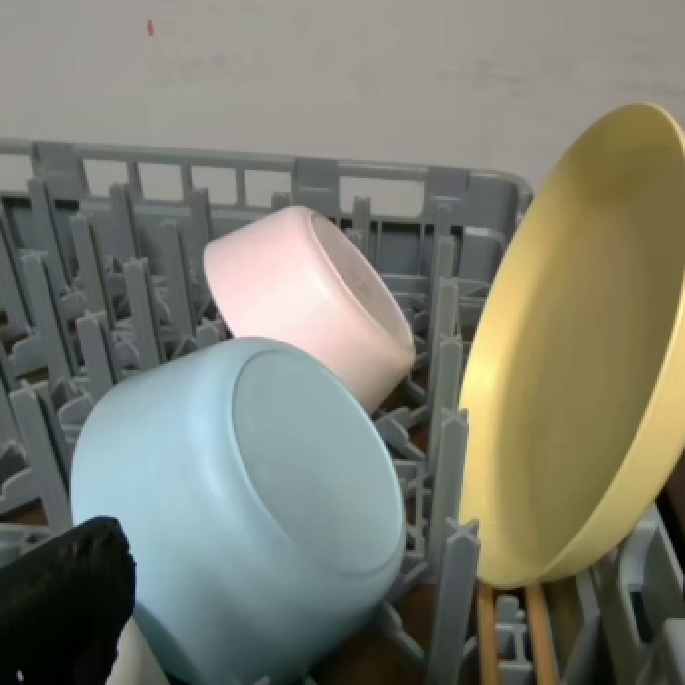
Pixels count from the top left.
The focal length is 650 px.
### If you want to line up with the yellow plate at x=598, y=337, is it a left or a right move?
Right

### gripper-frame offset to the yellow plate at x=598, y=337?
0.080 metres to the right; 0.046 metres down; 0.164 metres forward

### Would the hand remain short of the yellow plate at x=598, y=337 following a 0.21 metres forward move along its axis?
No

